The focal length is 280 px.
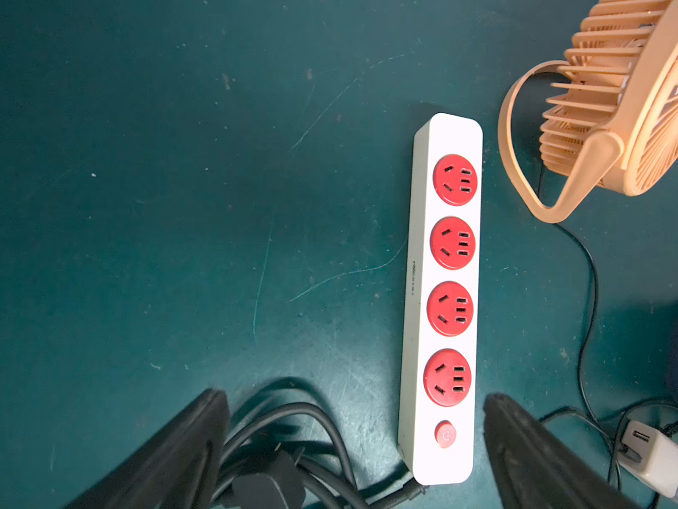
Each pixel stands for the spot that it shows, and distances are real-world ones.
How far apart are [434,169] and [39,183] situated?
0.847ft

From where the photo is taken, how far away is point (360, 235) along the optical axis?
0.720 feet

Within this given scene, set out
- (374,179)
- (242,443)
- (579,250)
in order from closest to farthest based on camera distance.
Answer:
(242,443)
(374,179)
(579,250)

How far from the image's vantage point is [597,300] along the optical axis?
0.25m

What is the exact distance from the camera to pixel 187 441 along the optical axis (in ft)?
0.27

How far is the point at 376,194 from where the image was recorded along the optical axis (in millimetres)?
223

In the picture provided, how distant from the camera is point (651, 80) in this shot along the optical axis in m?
0.14

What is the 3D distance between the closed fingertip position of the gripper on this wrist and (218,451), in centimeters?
4.6

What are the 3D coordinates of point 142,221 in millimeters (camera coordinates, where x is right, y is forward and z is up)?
(-130, 198, 21)

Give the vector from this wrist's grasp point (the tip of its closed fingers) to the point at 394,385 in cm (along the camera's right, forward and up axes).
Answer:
(3.7, 12.1, -4.5)

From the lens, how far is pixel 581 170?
0.600 ft

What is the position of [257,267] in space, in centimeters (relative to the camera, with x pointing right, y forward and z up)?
(-5.7, 20.7, -0.8)

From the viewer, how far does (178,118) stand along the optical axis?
0.20 m

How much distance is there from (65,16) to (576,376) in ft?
1.54

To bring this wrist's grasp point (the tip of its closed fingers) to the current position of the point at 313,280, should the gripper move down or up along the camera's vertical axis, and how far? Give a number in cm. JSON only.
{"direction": "up", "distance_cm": 3.1}

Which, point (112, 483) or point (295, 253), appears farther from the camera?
point (295, 253)

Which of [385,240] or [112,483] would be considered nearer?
[112,483]

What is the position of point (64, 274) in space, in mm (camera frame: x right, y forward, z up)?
(-171, 190, -11)

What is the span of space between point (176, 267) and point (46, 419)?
0.355 feet

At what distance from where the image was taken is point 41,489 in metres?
0.18

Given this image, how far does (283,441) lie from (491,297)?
0.19m

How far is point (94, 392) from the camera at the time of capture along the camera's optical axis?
7.45 inches

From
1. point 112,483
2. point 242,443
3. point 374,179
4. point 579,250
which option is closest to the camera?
point 112,483

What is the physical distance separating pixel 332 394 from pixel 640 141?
0.25 m

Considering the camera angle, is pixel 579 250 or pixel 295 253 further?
pixel 579 250

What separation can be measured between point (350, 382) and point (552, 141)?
0.23 metres

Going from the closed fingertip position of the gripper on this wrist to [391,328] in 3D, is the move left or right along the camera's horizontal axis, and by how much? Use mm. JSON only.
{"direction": "right", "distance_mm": 35}
